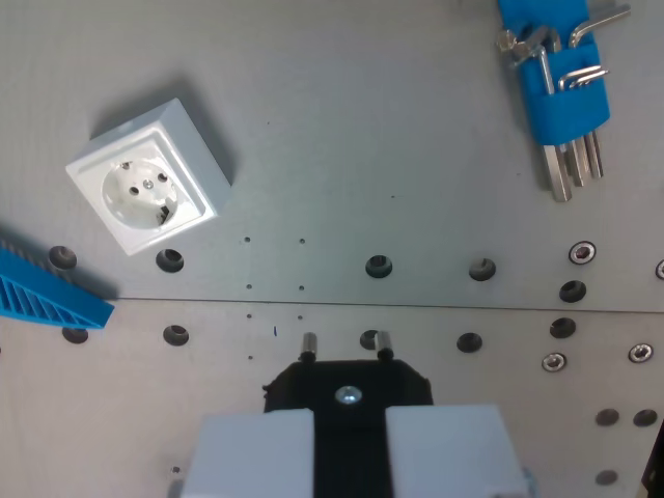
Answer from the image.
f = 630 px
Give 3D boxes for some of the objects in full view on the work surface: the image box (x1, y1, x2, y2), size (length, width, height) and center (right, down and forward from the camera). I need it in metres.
1. white power socket: [66, 99, 230, 255]; [0.062, 0.061, 0.051]; [-0.102, -0.045, 0.367] m

